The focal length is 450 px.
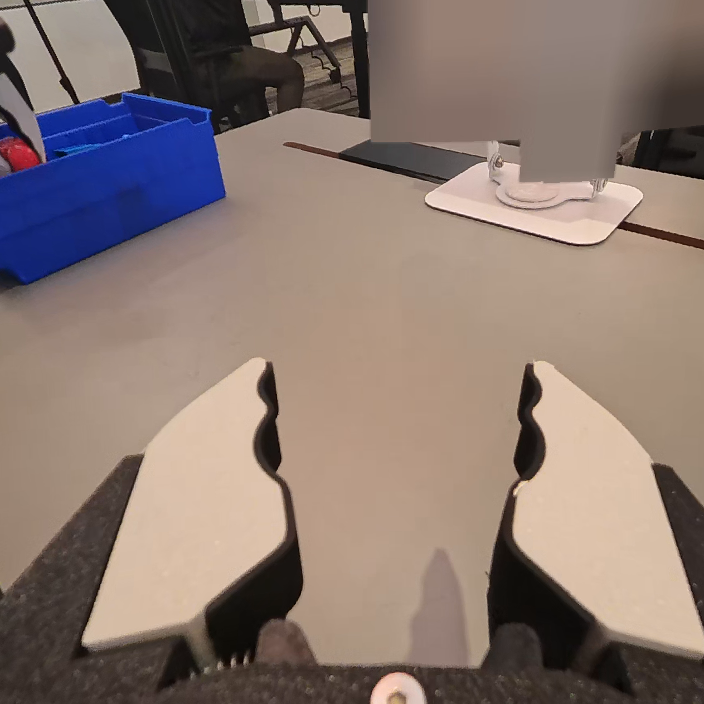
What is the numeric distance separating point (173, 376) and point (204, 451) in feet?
1.025

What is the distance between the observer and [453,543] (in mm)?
235

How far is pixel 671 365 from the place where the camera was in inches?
12.19

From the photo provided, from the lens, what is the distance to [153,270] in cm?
52.5

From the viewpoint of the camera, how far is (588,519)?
2.74 inches

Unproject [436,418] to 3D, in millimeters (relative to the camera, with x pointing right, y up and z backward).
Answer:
(62, -48, -307)

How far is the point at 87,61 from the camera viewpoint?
4557mm

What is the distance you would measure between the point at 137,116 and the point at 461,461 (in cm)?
70.7

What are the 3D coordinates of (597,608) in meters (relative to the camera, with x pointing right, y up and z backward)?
(0.035, -0.036, -0.056)

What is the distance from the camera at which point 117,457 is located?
323mm

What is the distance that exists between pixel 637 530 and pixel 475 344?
0.302 m

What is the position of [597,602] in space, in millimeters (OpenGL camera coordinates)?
(35, -36, -57)

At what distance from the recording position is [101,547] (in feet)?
0.237

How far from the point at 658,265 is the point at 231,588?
0.481 m

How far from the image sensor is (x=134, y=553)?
0.071 meters

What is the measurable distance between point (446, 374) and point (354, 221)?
28.9 centimetres

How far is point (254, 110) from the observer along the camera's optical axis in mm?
2767
